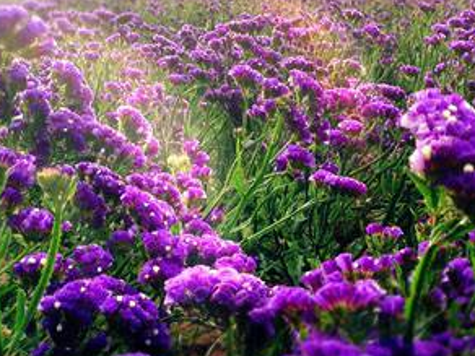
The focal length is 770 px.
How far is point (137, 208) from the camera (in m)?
0.823
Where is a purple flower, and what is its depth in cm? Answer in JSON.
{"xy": [459, 153], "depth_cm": 59.0}
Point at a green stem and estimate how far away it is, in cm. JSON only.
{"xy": [43, 273], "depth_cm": 71.7}
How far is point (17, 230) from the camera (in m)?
0.773
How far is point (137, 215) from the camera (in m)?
0.822
